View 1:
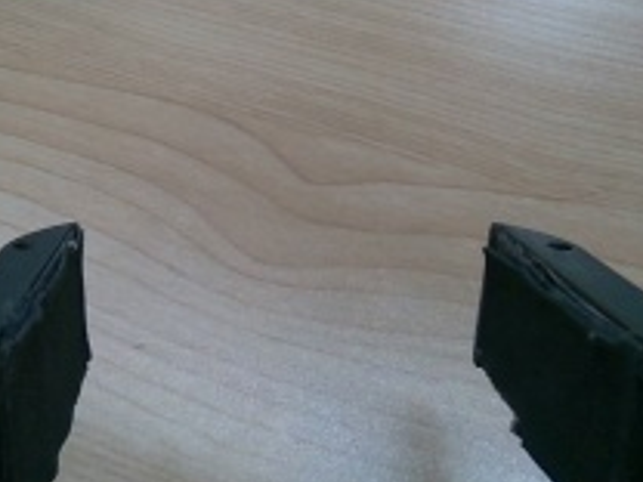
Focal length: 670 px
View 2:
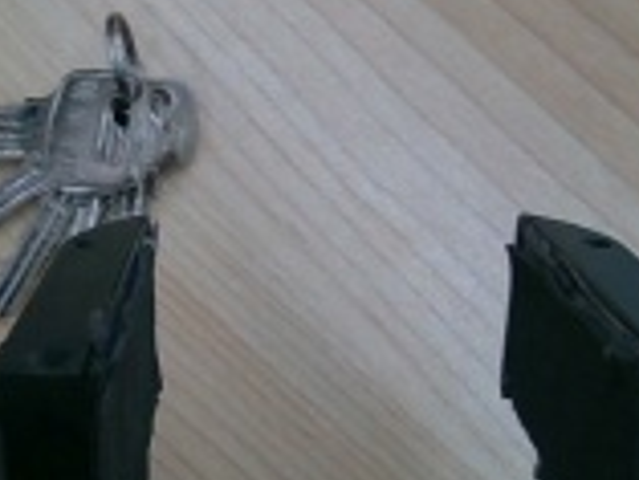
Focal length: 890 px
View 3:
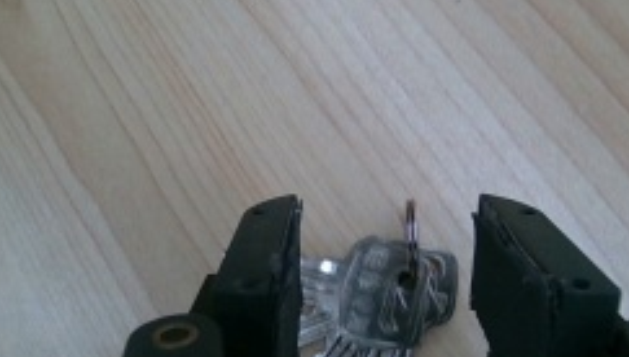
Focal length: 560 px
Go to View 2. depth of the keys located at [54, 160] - 0.18 metres.
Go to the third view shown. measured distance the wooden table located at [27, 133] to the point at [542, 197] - 0.14 metres.
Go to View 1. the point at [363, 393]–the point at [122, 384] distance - 0.05 metres.
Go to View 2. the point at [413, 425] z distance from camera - 0.16 metres.
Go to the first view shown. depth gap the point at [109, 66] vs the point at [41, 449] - 0.11 metres.
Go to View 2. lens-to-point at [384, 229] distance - 0.17 metres.
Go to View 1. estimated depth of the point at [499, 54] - 0.19 metres.
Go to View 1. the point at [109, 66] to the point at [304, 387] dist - 0.11 metres.
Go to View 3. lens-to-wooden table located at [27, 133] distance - 0.17 metres.
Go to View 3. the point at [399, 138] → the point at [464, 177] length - 0.02 metres.
